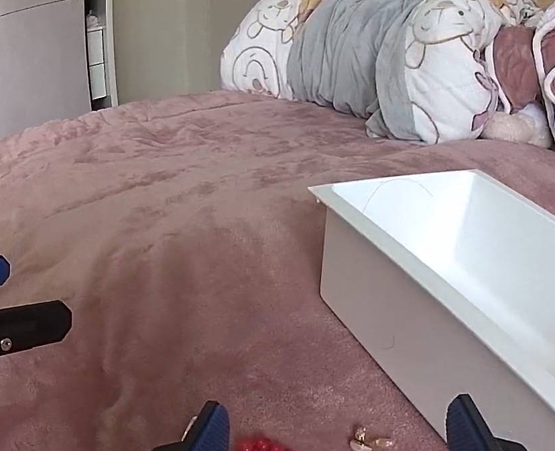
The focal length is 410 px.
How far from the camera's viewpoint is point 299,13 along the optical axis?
1.171 m

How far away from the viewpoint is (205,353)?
269 mm

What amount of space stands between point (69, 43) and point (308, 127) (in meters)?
1.696

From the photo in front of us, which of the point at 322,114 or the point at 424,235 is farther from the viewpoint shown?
the point at 322,114

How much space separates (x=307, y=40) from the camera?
1.103m

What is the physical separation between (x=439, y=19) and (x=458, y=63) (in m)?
0.107

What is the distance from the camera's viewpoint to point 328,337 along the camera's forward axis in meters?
0.293

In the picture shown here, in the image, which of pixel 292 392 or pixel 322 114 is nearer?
pixel 292 392

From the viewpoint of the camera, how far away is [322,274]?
0.324 m

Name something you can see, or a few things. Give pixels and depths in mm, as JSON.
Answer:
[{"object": "empty white bin", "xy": [515, 314], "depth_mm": 316}]

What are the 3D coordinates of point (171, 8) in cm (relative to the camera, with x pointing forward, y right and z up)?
(258.6, -79.0, 156.2)

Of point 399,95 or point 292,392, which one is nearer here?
point 292,392

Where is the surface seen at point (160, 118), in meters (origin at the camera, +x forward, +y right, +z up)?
(1.032, -0.310, 0.287)

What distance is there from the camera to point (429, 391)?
0.219 m

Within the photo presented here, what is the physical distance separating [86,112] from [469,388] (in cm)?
234.5

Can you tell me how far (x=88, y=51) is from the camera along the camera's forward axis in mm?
1986

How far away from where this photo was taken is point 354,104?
1.021 meters

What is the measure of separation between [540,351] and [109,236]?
1.330ft
